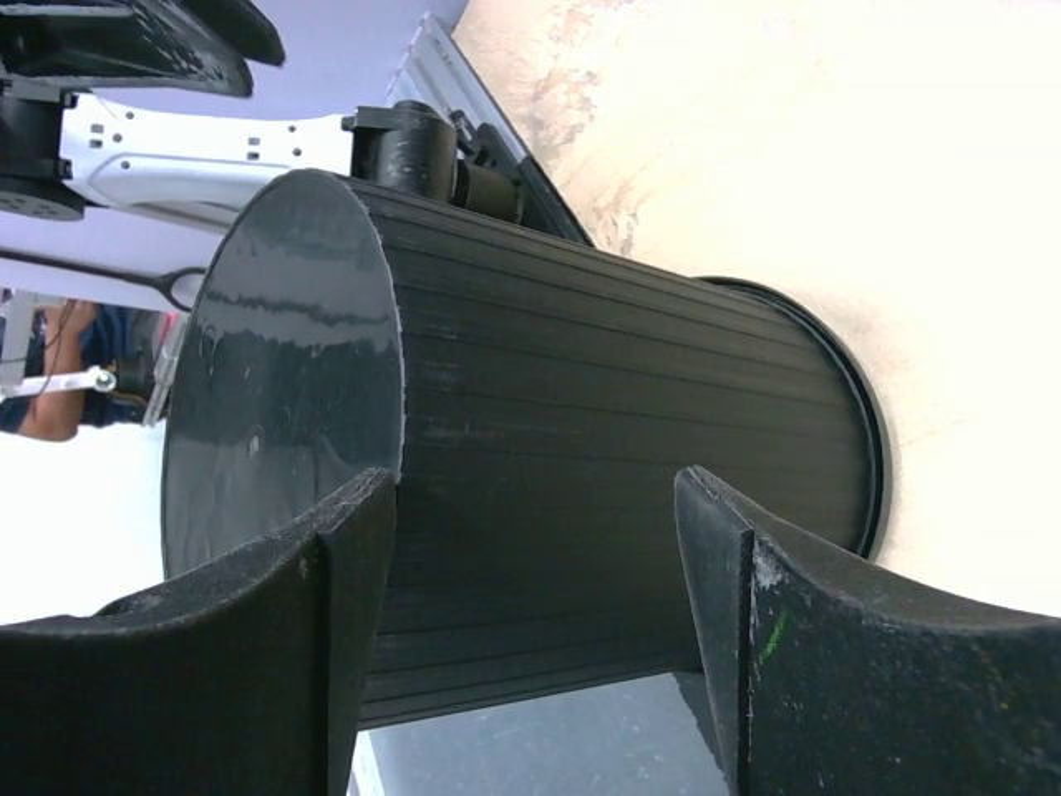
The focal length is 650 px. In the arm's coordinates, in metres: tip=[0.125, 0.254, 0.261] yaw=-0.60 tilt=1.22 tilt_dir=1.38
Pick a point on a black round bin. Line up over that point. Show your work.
Black round bin: pixel (536, 380)
Spot straight below the gripper: (916, 485)
Offset right in the picture ~ -0.028 m
Offset up in the picture ~ 0.029 m
Picture right, in the arm's axes = (cos(yaw), sin(yaw)) = (cos(-0.60), sin(-0.60)) = (0.825, -0.565)
Picture up, in the arm's axes = (-sin(yaw), cos(yaw)) = (0.565, 0.825)
Move = offset right * picture right + offset up * picture up = -0.028 * (0.825, -0.565) + 0.029 * (0.565, 0.825) = (-0.007, 0.040) m
New position = tip + move = (0.125, 0.254) + (-0.007, 0.040) = (0.118, 0.294) m
Distance to move = sqrt((-0.007)**2 + 0.040**2) = 0.041 m
Lined up before the move (within 0.02 m)? 0.041 >= 0.02, so no
